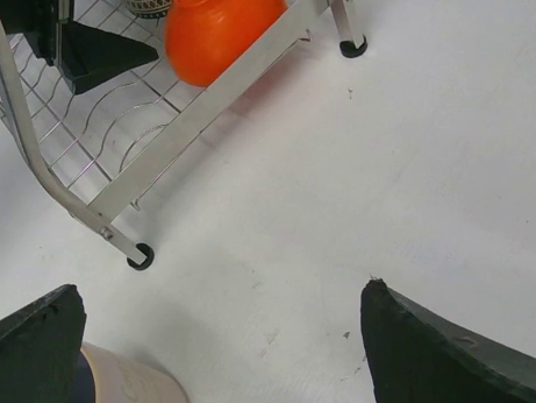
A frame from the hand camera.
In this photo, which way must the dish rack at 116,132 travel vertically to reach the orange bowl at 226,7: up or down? up
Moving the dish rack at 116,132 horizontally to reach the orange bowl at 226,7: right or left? right
